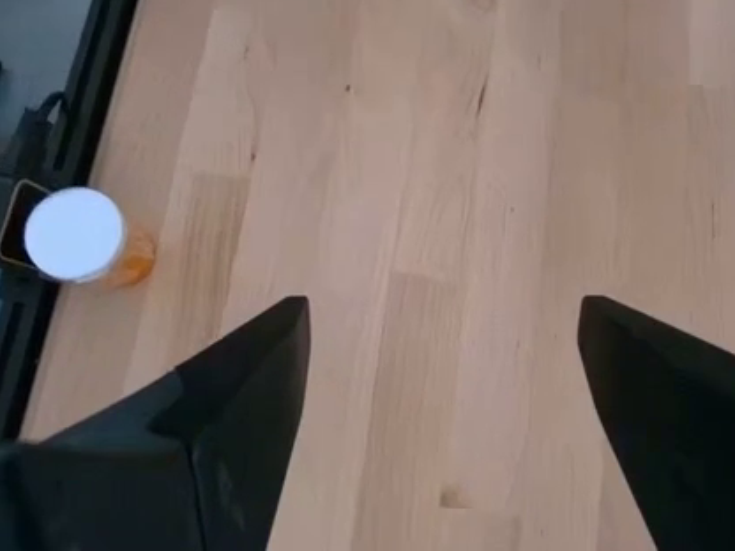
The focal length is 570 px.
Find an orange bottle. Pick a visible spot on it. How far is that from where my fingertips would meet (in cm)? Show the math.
Where the fingertips would meet: at (446, 325), depth ≈ 10.9 cm
Orange bottle: at (80, 237), depth ≈ 27.5 cm
Forward = object depth − fingertip depth = 27.5 − 10.9 = 16.6 cm
Right of the fingertips ≈ -16.1 cm
Down from the fingertips ≈ -1.4 cm
Straight-line distance = √(forward² + right² + down²) = √(16.6² + (-16.1)² + (-1.4)²) = 23.2 cm
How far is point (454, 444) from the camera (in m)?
0.334
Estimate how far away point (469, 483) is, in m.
0.330
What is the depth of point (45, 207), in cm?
27.6
